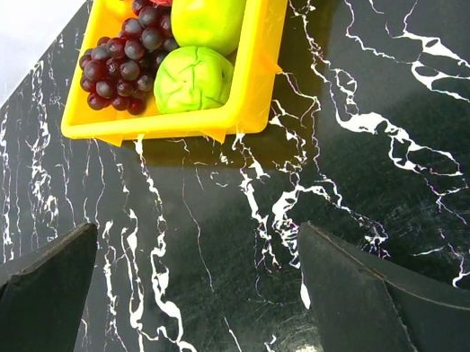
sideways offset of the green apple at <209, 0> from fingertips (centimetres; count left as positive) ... -1
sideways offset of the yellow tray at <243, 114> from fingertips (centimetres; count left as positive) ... -3
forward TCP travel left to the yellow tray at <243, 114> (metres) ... 0.12
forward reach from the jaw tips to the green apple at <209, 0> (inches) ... 8
